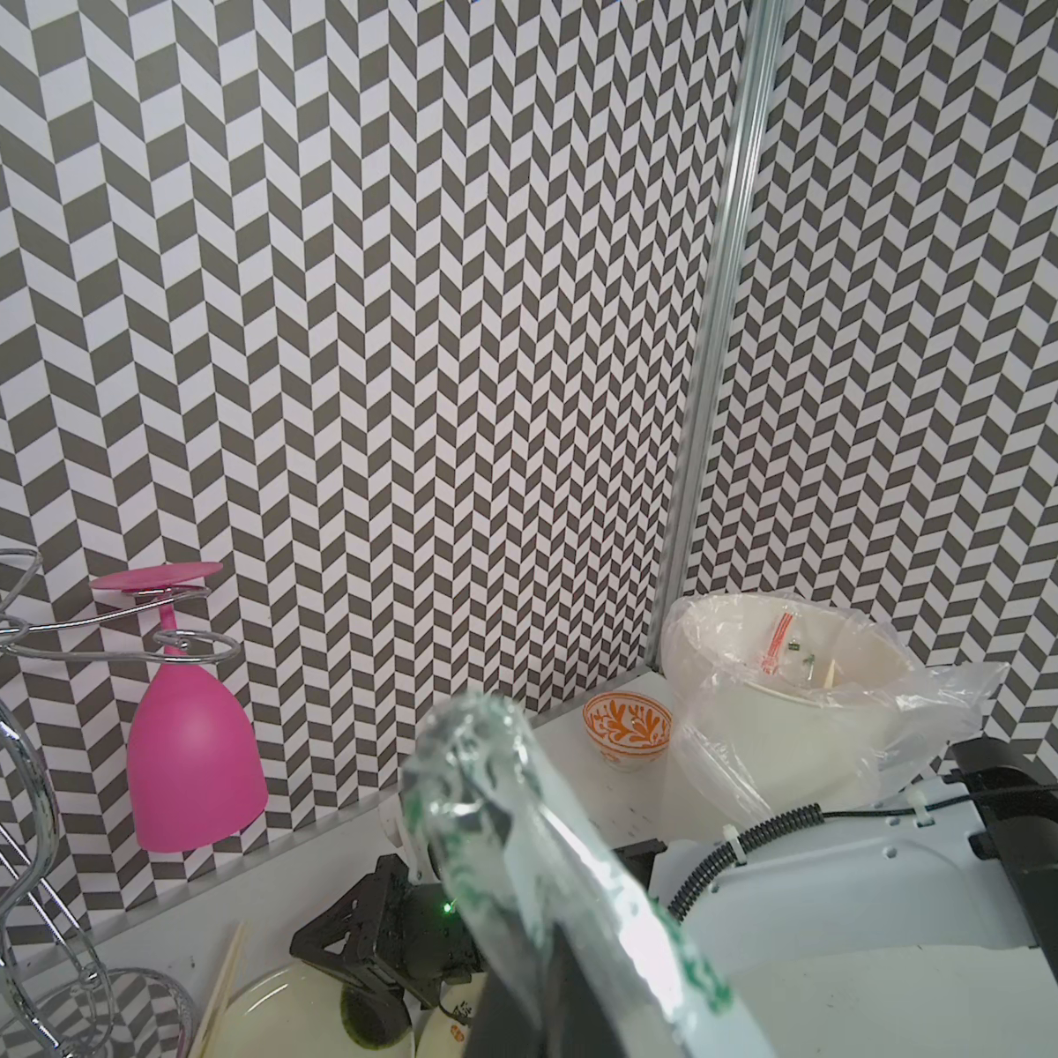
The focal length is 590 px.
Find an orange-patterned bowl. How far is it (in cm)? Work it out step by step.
Location: (629, 721)
Opposite edges: (612, 691), (648, 762)
Span in the image = √((648 - 612)² + (762 - 691)²) = 80 px
Actual span ≈ 9.6 cm
Depth = focal length · actual span / span in the image = 590 · 9.6 / 80 = 70.8 cm
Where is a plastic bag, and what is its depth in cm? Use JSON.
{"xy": [816, 714], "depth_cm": 41.8}
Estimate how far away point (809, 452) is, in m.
0.71
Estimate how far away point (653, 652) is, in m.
0.94
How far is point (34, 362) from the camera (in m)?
0.37
